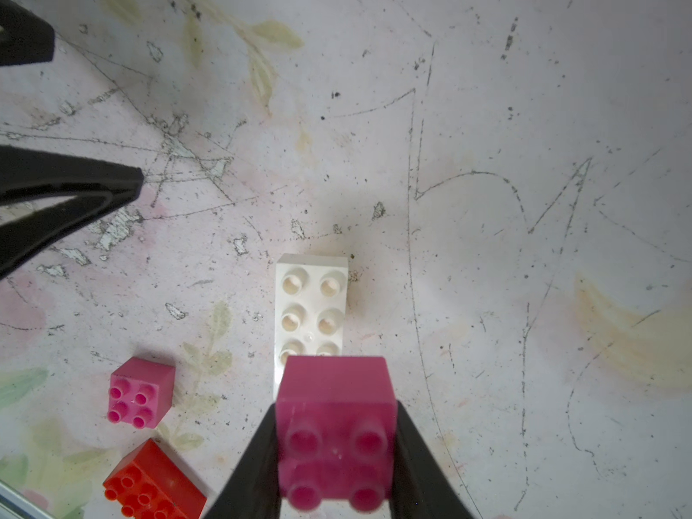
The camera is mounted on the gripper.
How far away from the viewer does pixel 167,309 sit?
189 mm
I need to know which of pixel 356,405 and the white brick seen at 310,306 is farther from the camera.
The white brick seen at 310,306
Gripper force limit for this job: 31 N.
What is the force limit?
31 N
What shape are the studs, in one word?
Round
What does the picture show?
A gripper holds a pink studded brick above a scratched, leaf-patterned surface with white, pink and red bricks on it.
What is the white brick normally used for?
It is normally used for building toy structures by snapping it together with other bricks.
